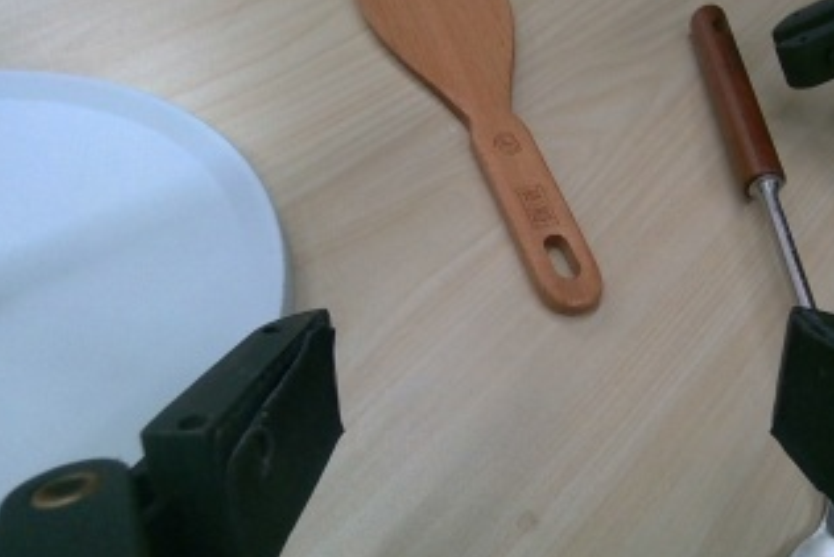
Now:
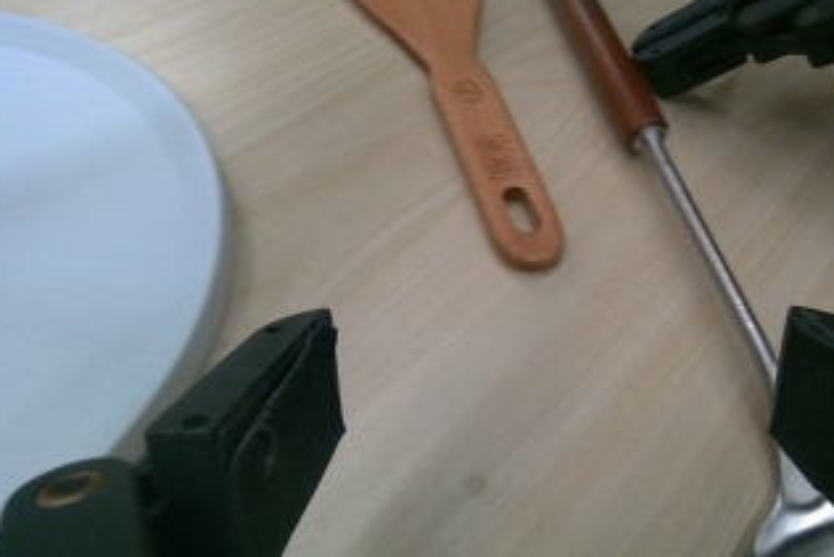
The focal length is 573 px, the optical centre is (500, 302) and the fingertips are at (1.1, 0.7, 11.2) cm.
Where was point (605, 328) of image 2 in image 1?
[644, 369]
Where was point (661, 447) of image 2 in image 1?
[702, 482]
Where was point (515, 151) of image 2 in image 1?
[554, 200]
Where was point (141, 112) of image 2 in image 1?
[203, 166]
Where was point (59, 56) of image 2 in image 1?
[129, 116]
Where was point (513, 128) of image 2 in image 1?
[550, 177]
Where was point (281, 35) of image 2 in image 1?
[328, 90]
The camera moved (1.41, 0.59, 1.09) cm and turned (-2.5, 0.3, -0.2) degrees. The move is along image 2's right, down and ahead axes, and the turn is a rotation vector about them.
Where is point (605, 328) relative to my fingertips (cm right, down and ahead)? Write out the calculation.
Match in image 1: (644, 369)
Lens distortion: small
With the camera's turn undone = (644, 369) rotated by (2.5, -0.3, 0.2) degrees = (640, 344)
Shift in x = 640 - 605 = 35 px
Pixels from centre = 640 - 500 = 140 px
Depth = (focal length * move right - pixels from centre * move ahead) / shift = (573 * 1.41 - 140 * 1.09) / 35 = (807.93 - 152.6) / 35 = 655.33 / 35 = 18.7 cm
Right of the camera = (x - centre x) * depth / focal length = (605 - 500) * 18.7 / 573 = 3.4 cm
Down from the camera = (y - centre y) * depth / focal length = (328 - 302) * 18.7 / 573 = 0.8 cm
From the fingertips = (right, down, depth) - fingertips = (3.4, 0.8, 18.7) - (1.1, 0.7, 11.2) = (2.3, 0.1, 7.5) cm
Would closing now pinch that exact spot? no
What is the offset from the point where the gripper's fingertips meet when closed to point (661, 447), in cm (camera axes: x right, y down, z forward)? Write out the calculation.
Match in image 1: (702, 482)
Lens distortion: small
With the camera's turn undone = (702, 482) rotated by (2.5, -0.3, 0.2) degrees = (696, 455)
Shift in x = 696 - 661 = 35 px
Pixels from centre = 696 - 500 = 196 px
Depth = (focal length * move right - pixels from centre * move ahead) / shift = (573 * 1.41 - 196 * 1.09) / 35 = (807.93 - 213.64) / 35 = 594.29 / 35 = 17.0 cm
Right of the camera = (x - centre x) * depth / focal length = (661 - 500) * 17.0 / 573 = 4.8 cm
Down from the camera = (y - centre y) * depth / focal length = (447 - 302) * 17.0 / 573 = 4.3 cm
From the fingertips = (right, down, depth) - fingertips = (4.8, 4.3, 17.0) - (1.1, 0.7, 11.2) = (3.7, 3.6, 5.8) cm
Would closing now pinch that exact spot? no
